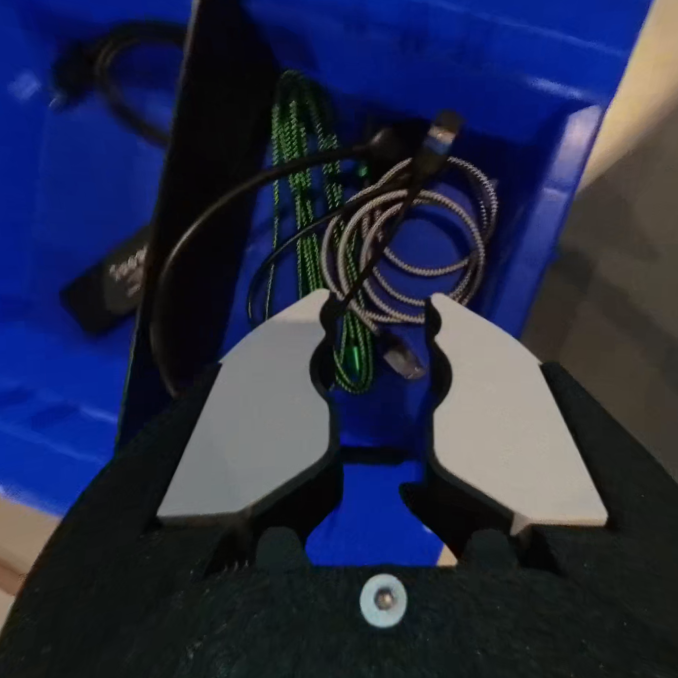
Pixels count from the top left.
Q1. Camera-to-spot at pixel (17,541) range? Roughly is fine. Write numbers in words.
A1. Thirty-two centimetres

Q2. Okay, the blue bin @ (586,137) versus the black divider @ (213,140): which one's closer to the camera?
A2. The blue bin

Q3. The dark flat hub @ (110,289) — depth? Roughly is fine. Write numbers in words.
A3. Twenty-four centimetres

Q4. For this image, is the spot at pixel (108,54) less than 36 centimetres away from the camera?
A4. Yes

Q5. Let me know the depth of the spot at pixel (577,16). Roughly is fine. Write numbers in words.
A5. Ten centimetres

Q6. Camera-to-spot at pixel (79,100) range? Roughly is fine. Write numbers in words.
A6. Twenty-four centimetres

